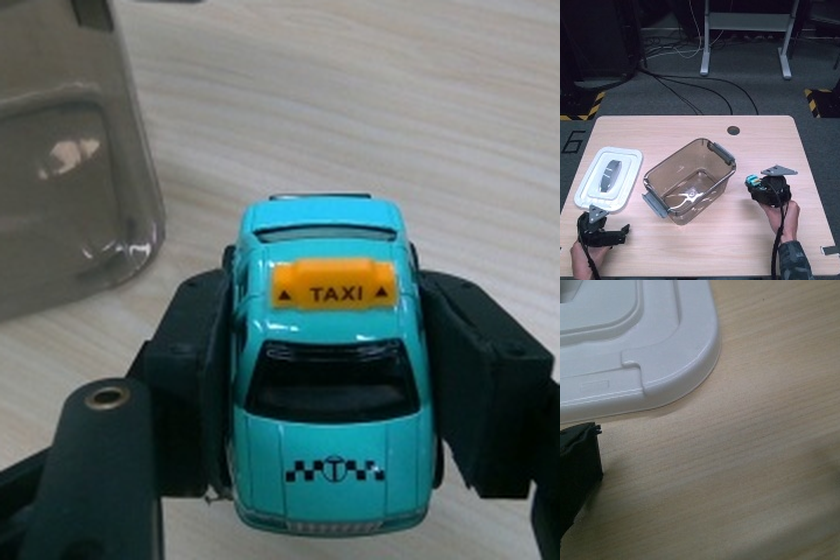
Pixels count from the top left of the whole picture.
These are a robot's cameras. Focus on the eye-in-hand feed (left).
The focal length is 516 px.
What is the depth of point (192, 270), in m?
0.20
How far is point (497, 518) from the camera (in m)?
0.15
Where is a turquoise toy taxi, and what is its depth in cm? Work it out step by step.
Pixel: (329, 358)
Edges: (231, 367), (425, 364)
Size in the image = sqrt((425 - 231)^2 + (367 - 364)^2) = 194 px
Actual size ≈ 3.2 cm
Depth = focal length * actual size / size in the image = 516 * 3.2 / 194 = 8.5 cm
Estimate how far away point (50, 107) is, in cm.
25.3
